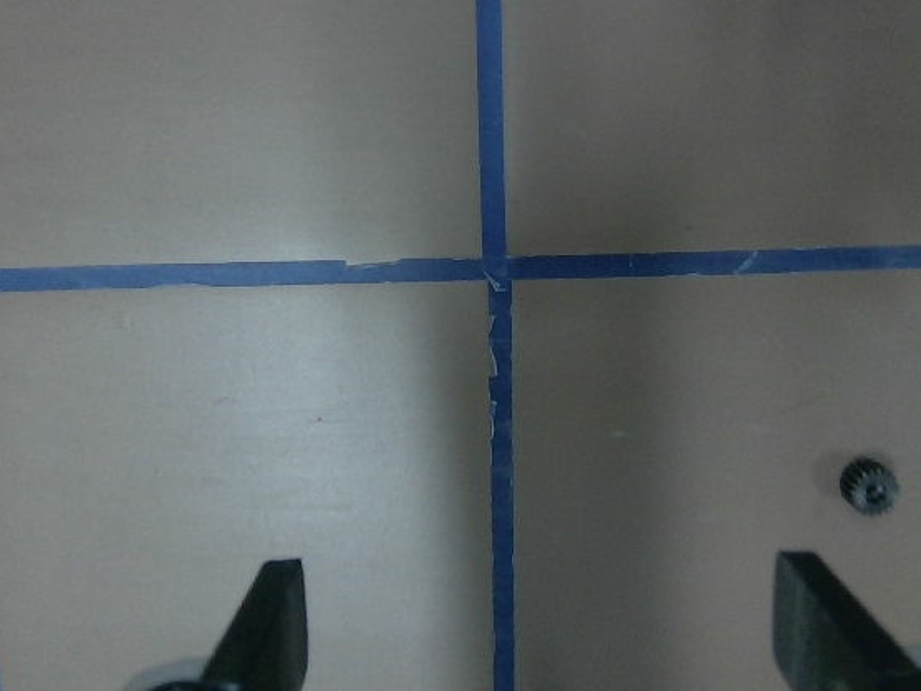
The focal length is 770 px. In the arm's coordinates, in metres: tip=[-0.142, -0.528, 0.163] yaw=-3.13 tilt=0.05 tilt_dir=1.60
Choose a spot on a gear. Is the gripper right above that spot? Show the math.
Gear: pixel (870, 488)
Going straight down, the gripper lands at: (506, 365)
Error right in the image ≈ 0.159 m
Error up in the image ≈ -0.058 m
Image right, in the arm's axes = (cos(yaw), sin(yaw)) = (cos(-3.13), sin(-3.13)) = (-1.000, -0.012)
Image up, in the arm's axes = (-sin(yaw), cos(yaw)) = (0.012, -1.000)
Move = error right · image right + error up · image up = 0.159 · (-1.000, -0.012) + (-0.058) · (0.012, -1.000) = (-0.160, 0.056) m
Goal = tip + move = (-0.142, -0.528) + (-0.160, 0.056) = (-0.302, -0.472) m
Distance to move = √((-0.160)² + 0.056²) = 0.170 m
Lined up (within 0.02 m)? 0.170 ≥ 0.02, so no
